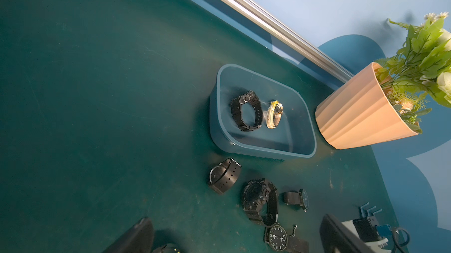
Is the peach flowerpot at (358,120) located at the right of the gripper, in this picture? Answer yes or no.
Yes.

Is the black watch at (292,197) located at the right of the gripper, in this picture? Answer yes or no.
Yes.

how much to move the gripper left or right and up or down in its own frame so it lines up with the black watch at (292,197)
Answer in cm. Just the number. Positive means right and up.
10.8, -19.2

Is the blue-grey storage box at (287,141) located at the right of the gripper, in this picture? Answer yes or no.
Yes.

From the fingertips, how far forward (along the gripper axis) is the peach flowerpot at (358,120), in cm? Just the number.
30.7

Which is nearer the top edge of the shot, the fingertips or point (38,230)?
The fingertips.

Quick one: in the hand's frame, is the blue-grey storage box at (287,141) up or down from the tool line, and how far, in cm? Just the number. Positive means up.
-14.2

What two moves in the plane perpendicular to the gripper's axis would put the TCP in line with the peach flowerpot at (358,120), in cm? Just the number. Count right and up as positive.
30.2, -10.4

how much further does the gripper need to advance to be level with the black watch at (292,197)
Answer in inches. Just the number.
6.5

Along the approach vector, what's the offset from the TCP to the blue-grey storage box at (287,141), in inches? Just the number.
10.7

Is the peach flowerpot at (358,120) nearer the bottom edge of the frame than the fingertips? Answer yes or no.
No.

